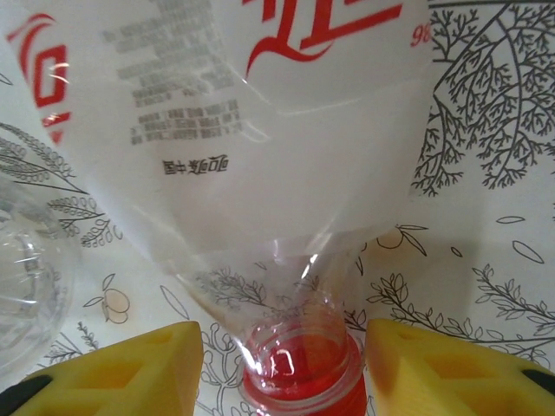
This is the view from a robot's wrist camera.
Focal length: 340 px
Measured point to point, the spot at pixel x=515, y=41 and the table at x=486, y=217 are 4 cm apart.
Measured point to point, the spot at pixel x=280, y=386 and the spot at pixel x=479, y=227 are 6 cm apart.
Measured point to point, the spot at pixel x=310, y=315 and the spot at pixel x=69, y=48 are 7 cm apart.
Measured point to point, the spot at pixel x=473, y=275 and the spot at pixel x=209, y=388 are 9 cm apart.
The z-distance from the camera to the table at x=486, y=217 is 8 cm.
